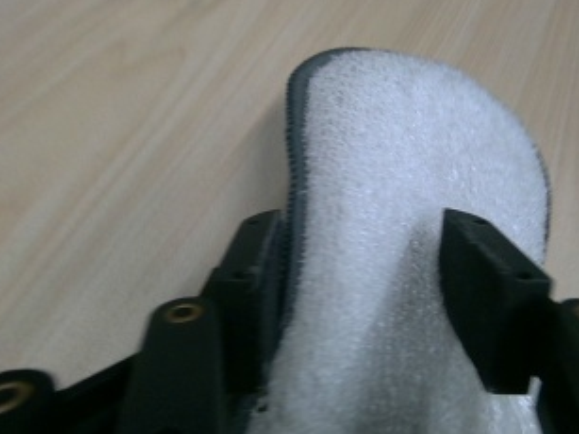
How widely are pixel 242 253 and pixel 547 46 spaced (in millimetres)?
185

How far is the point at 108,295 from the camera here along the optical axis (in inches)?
4.94

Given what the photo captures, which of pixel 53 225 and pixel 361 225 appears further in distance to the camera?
pixel 53 225

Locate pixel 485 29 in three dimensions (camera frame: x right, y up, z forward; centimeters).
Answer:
(9.2, 8.8, 18.2)

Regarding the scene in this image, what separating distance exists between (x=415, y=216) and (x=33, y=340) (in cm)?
11.1

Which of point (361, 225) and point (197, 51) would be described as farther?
point (197, 51)

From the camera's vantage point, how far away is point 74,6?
173mm

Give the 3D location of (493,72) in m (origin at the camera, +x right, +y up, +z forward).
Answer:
(0.089, 0.063, 0.171)

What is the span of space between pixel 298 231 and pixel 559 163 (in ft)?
0.394

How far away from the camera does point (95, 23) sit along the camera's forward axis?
0.170 m

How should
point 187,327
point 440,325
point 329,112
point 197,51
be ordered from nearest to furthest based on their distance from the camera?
1. point 187,327
2. point 440,325
3. point 329,112
4. point 197,51

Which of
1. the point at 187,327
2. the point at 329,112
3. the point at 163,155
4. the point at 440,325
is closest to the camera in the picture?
the point at 187,327

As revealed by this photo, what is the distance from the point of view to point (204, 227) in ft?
0.444

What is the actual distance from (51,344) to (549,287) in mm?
124

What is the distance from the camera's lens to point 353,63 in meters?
0.139

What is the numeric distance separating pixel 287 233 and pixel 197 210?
48 mm

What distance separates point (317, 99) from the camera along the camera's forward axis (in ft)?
0.411

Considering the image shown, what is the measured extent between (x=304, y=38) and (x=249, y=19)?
0.025 m

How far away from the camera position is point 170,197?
0.457 feet

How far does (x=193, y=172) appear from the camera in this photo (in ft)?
0.471

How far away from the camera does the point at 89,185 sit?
140 millimetres

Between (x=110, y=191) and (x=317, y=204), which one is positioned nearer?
(x=317, y=204)

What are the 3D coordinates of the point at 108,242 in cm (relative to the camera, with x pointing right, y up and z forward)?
(-5.6, -0.8, 13.2)
